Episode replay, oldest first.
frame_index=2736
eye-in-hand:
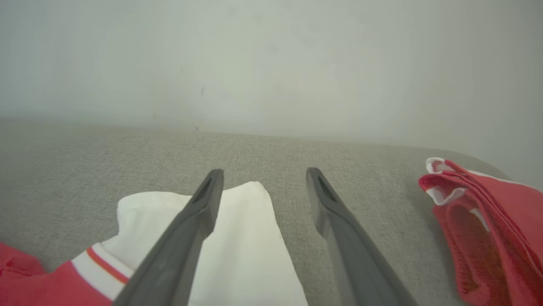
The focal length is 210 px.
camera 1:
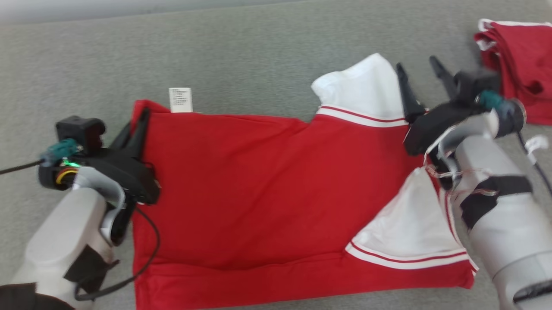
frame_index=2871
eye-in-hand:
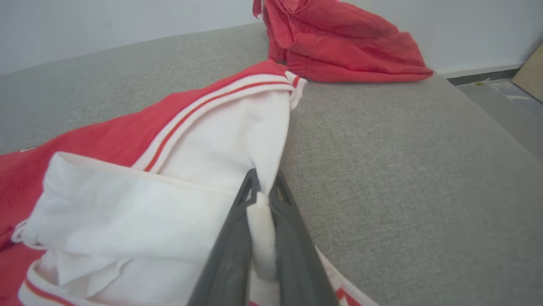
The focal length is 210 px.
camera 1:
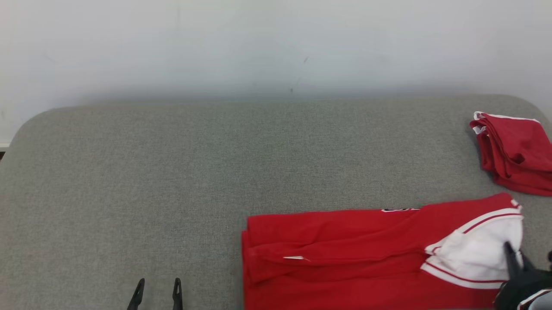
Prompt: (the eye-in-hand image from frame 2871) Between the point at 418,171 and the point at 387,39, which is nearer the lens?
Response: the point at 418,171

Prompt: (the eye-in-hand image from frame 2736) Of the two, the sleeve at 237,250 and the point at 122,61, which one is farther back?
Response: the point at 122,61

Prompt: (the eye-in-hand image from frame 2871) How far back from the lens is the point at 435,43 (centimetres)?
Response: 58.0 cm

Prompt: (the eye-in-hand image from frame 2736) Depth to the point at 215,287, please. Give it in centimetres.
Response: 13.7 cm

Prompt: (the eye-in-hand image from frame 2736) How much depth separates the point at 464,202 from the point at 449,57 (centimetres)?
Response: 18.5 cm

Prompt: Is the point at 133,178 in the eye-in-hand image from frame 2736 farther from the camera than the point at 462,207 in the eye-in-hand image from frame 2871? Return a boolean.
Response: true

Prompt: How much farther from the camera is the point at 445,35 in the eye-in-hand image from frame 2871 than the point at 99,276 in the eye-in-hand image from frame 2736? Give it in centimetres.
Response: 43.9 cm

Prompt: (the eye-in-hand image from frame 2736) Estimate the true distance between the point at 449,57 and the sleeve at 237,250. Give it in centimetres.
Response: 44.5 cm

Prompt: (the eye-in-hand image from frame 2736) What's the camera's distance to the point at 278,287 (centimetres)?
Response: 13.9 cm

